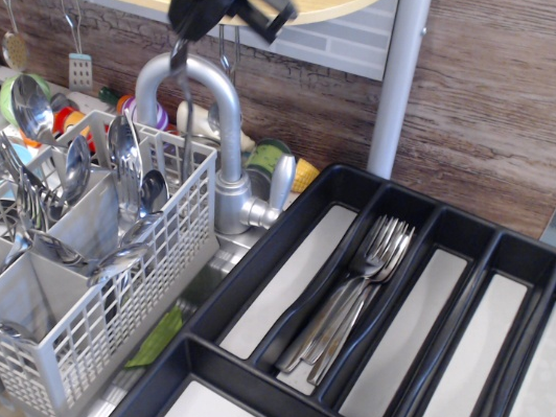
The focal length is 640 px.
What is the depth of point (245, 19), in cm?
39.3
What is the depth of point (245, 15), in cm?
39.1
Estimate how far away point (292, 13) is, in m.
0.377
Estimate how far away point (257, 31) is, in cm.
39.5
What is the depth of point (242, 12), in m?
0.390
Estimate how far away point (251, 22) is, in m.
0.392
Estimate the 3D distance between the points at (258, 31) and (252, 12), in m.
0.013
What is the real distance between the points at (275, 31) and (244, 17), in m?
0.022
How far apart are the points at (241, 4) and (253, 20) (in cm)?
1.2
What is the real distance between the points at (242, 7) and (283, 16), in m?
0.028
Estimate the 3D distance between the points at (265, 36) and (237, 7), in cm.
2.4
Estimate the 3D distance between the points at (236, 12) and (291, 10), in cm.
3.6
